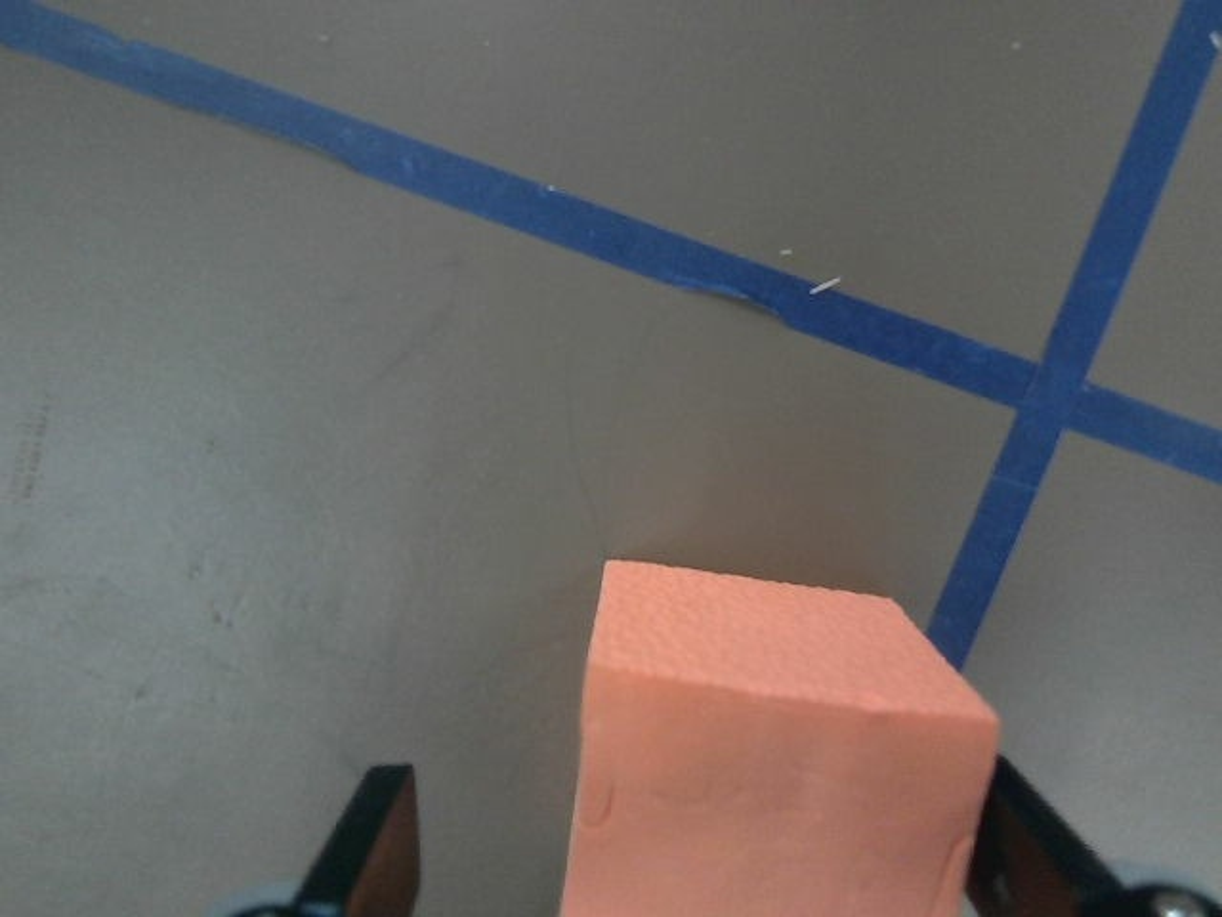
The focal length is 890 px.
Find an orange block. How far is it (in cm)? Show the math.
Position in the image: (787, 755)
Edges: (583, 737), (987, 778)
Size in pixels = sqrt((987 - 583)^2 + (778 - 737)^2) = 406 px
True size: about 5.7 cm
Distance from the camera = focal length * true size / size in pixels = 890 * 5.7 / 406 = 12.5 cm
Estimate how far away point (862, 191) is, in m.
0.17
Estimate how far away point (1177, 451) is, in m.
0.17
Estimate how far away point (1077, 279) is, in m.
0.17
